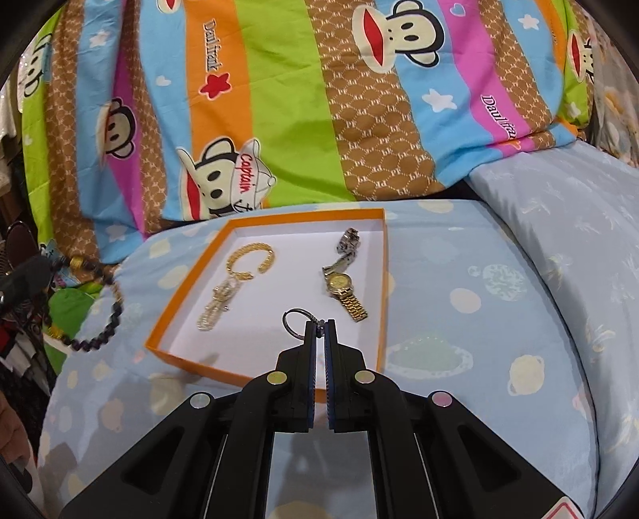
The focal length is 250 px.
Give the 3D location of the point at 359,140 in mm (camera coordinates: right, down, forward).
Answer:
(66, -219, 381)

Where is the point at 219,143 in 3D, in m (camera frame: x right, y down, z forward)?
(-0.196, -0.244, 0.409)

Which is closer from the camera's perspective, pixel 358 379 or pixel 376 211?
pixel 358 379

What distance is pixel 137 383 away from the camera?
18.8 centimetres

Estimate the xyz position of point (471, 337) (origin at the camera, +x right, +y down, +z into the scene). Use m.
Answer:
(0.120, 0.055, 0.166)

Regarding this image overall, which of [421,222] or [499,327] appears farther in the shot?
[421,222]

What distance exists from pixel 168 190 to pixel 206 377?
0.46 metres

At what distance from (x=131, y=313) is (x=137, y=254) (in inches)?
6.88

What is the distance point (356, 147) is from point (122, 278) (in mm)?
478

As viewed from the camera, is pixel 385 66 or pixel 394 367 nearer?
pixel 394 367

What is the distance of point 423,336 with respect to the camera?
17.9 centimetres

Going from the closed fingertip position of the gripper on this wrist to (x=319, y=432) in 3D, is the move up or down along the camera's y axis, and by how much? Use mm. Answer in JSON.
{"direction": "down", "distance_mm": 74}

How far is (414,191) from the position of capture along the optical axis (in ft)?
1.09

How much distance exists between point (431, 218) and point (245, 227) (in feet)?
0.81

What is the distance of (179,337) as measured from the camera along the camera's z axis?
0.23m

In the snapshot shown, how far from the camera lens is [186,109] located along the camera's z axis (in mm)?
376

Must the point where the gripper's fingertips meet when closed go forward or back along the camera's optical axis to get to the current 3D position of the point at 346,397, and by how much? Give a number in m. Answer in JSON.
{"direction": "back", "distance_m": 0.057}

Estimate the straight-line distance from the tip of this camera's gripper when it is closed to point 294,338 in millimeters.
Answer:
82

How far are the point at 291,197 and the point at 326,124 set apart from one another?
14.4cm

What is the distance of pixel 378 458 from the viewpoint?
49mm

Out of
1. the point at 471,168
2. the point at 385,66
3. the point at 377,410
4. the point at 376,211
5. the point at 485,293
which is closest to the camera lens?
the point at 377,410

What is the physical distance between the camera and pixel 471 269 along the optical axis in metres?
0.21

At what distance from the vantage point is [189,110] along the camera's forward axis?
1.241 feet

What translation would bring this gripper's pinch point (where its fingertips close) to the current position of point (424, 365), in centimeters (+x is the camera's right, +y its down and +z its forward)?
(7.5, 3.5, 3.2)

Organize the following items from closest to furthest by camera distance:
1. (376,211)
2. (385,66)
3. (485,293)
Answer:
(485,293) → (376,211) → (385,66)

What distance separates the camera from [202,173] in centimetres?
40.9

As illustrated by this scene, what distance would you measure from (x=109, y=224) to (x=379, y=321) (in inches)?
27.00
